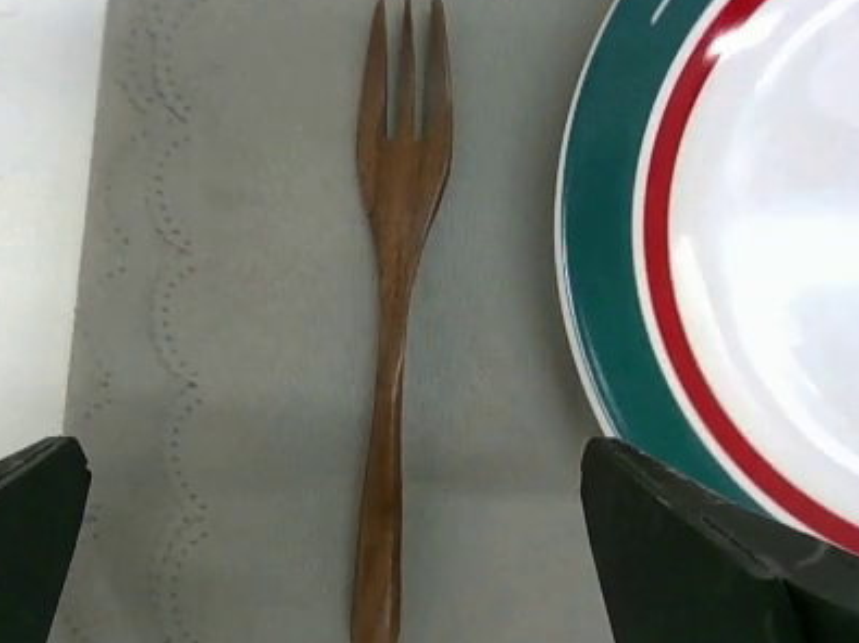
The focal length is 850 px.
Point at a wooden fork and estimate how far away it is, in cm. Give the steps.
Position in the image: (403, 164)
Edge pixels: (397, 642), (406, 3)
Span in the image = sqrt((406 - 397)^2 + (642 - 3)^2) = 639 px
Real span ≈ 15.7 cm
Distance from the camera = focal length * real span / span in the image = 850 * 15.7 / 639 = 20.9 cm
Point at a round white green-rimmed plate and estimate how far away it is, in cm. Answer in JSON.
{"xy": [814, 187], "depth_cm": 19.2}
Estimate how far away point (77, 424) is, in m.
0.217
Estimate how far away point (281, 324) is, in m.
0.214
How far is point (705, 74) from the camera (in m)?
0.193
